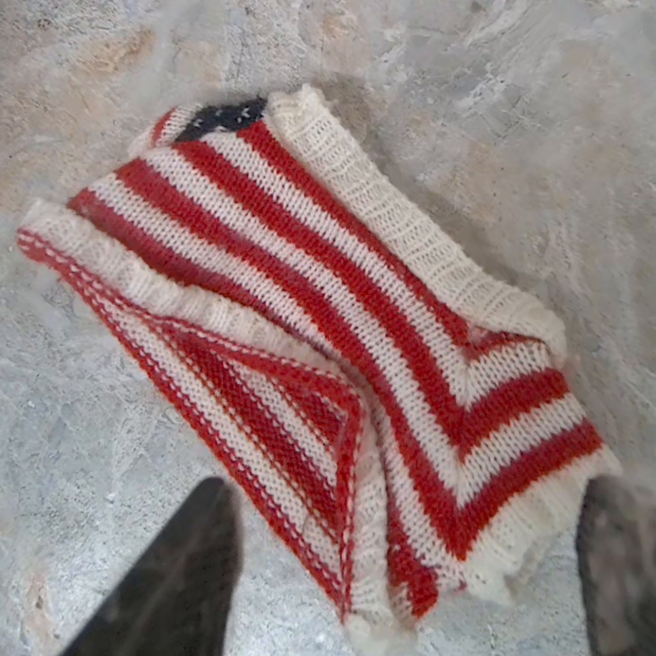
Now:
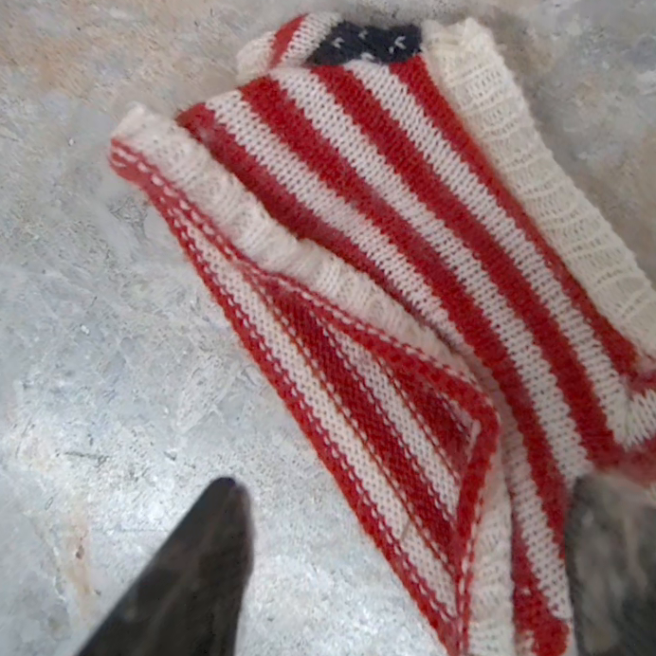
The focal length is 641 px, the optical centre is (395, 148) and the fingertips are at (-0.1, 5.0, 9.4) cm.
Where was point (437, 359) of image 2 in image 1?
[307, 364]
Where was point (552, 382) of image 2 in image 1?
[403, 365]
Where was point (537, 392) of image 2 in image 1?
[393, 376]
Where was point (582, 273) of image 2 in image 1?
[421, 270]
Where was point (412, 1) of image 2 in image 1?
[271, 81]
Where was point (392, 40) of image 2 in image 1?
[240, 112]
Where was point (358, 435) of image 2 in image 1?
[259, 447]
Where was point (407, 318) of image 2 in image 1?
[286, 338]
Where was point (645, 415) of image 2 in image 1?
[480, 377]
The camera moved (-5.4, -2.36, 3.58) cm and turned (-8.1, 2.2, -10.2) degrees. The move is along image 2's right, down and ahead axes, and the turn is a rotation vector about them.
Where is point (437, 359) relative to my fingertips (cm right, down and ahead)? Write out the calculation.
Same point in image 1: (307, 364)
Lens distortion: small
Without the rotation = (307, 364) rotated by (8.1, -2.2, 10.2) degrees = (257, 248)
Disparity in x = 257 − 437 = -180 px
Pixels from centre = 257 − 395 = -138 px
Depth = (focal length × move right − pixels from centre × move ahead) / disparity = (641 × (-5.4) − (-138) × 3.58) / (-180) = (-3461.4 − (-494.04)) / (-180) = -2967.36 / (-180) = 16.5 cm
Right of the camera ≈ 1.1 cm
Down from the camera ≈ 5.1 cm
Offset = (right, down, depth) − fingertips = (1.1, 5.1, 16.5) − (-0.1, 5.0, 9.4) = (1.2, 0.1, 7.1) cm
Would closing now pinch that exact spot? no
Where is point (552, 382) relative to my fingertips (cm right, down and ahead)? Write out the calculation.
Same point in image 1: (403, 365)
Lens distortion: small
Without the rotation = (403, 365) rotated by (8.1, -2.2, 10.2) degrees = (349, 265)
Disparity in x = 349 − 552 = -203 px
Pixels from centre = 349 − 395 = -46 px
Depth = (focal length × move right − pixels from centre × move ahead) / disparity = (641 × (-5.4) − (-46) × 3.58) / (-203) = (-3461.4 − (-164.68)) / (-203) = -3296.72 / (-203) = 16.2 cm
Right of the camera ≈ 4.0 cm
Down from the camera ≈ 5.5 cm
Offset = (right, down, depth) − fingertips = (4.0, 5.5, 16.2) − (-0.1, 5.0, 9.4) = (4.1, 0.5, 6.8) cm
Would closing now pinch that exact spot? no
